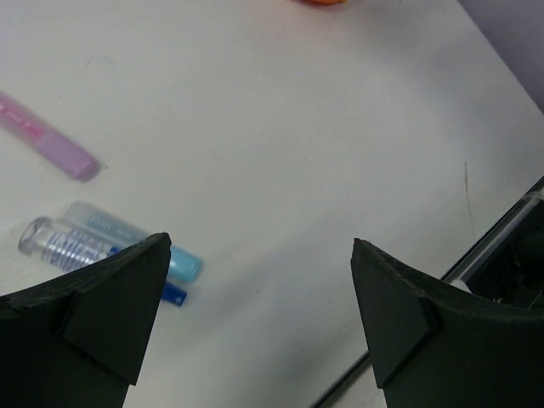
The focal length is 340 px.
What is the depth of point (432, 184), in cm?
41.1
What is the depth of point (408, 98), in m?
0.441
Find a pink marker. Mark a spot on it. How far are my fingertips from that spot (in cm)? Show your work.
Where the fingertips would meet: pixel (258, 244), depth ≈ 14.9 cm
Pink marker: pixel (55, 142), depth ≈ 27.7 cm
Ahead = object depth - fingertip depth = 27.7 - 14.9 = 12.8 cm
Right of the fingertips ≈ -17.5 cm
Down from the fingertips ≈ -7.1 cm
Distance = sqrt(ahead^2 + right^2 + down^2) = sqrt(12.8^2 + (-17.5)^2 + (-7.1)^2) = 22.8 cm
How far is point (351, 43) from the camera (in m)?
0.438
